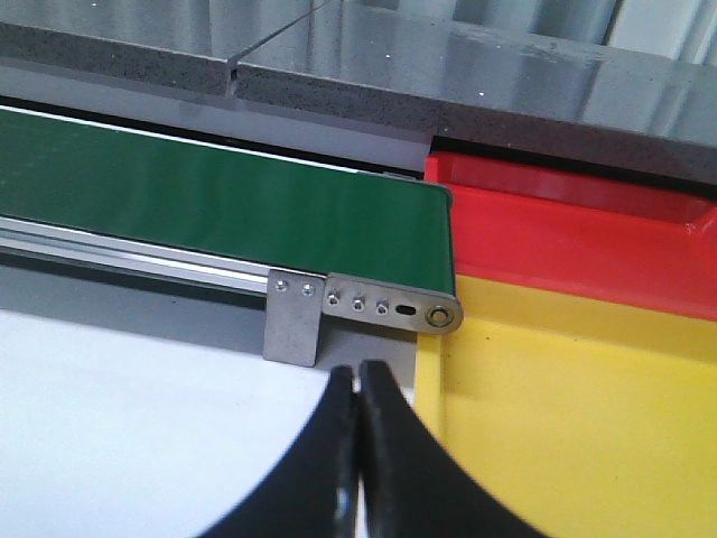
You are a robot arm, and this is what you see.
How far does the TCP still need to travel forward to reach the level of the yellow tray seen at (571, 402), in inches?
Looks like 7.9in.

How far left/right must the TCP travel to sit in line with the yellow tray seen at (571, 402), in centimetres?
Best guess: 13.4cm right.

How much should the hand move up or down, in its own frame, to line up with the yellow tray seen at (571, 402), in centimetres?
The gripper should go 14.0cm down.

